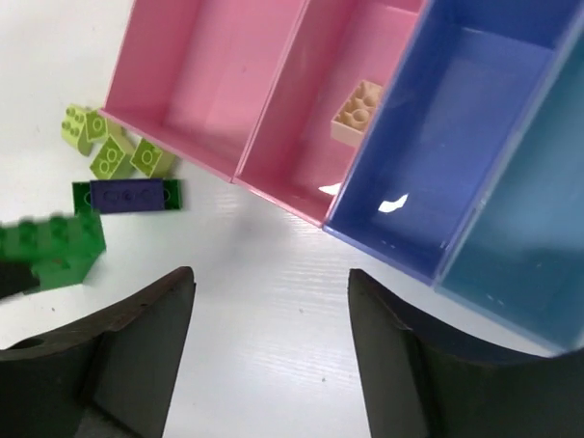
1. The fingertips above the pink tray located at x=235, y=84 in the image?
No.
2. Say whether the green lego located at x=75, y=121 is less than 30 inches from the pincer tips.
Yes.
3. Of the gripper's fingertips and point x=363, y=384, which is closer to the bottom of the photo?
Point x=363, y=384.
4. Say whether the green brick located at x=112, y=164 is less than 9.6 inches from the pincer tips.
No.
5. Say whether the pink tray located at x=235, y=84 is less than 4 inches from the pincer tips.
No.
